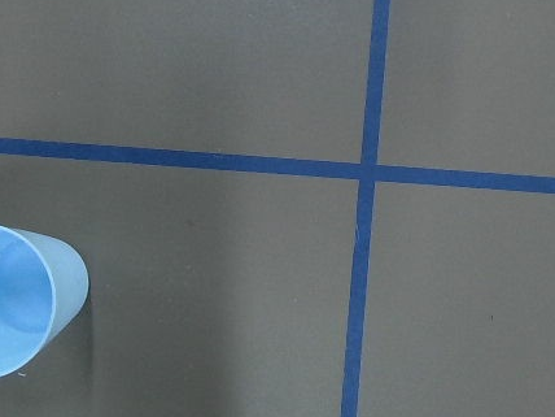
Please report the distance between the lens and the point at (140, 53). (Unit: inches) About 14.7 inches.
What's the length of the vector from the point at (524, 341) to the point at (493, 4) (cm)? About 20.8 centimetres.
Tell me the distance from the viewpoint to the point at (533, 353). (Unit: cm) About 37.3 centimetres.
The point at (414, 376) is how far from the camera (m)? About 0.374 metres.
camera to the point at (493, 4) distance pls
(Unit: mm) About 370 millimetres.
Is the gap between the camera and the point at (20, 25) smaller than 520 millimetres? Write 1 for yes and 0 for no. 1
